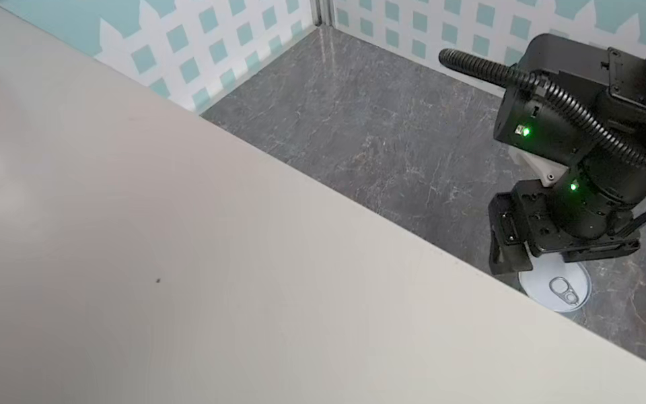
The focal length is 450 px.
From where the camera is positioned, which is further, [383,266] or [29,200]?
[29,200]

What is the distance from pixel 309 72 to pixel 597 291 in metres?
0.563

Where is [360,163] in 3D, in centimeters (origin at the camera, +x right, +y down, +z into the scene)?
(6.0, -5.1, 66.1)

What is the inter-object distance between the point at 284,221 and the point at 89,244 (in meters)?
0.059

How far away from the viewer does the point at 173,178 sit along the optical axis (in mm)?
167

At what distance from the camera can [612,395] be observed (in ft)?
0.330

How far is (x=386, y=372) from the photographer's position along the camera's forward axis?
0.371 feet

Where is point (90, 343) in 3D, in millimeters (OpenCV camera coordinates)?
(-61, 36, 131)

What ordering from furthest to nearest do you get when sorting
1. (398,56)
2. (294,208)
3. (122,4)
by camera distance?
(398,56), (122,4), (294,208)

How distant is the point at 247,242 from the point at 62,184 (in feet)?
0.232

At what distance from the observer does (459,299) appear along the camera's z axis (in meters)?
0.123

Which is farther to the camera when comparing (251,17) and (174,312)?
(251,17)

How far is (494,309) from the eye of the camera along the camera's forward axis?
12.0 centimetres

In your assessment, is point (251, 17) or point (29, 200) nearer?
point (29, 200)

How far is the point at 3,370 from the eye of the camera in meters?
0.128

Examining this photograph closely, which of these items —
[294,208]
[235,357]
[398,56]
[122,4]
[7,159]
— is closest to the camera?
[235,357]

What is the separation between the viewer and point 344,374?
4.52 inches

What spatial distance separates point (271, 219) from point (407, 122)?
0.590 metres

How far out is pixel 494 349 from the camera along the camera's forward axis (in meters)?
0.113

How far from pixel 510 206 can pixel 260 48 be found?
0.610 metres

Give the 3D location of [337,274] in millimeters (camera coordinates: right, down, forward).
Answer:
(5, 20, 134)

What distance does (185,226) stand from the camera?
0.500 feet
